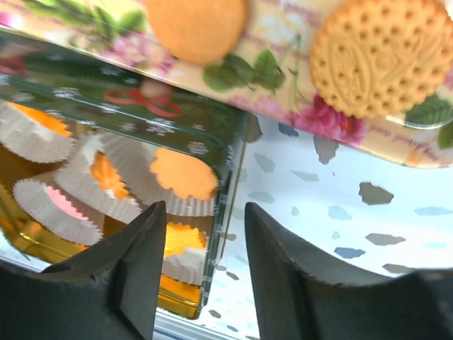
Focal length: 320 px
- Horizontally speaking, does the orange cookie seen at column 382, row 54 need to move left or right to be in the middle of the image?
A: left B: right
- A
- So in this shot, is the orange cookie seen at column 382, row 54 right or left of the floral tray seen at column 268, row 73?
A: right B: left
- A
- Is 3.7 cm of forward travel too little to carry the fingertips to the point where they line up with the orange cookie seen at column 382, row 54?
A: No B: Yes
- A
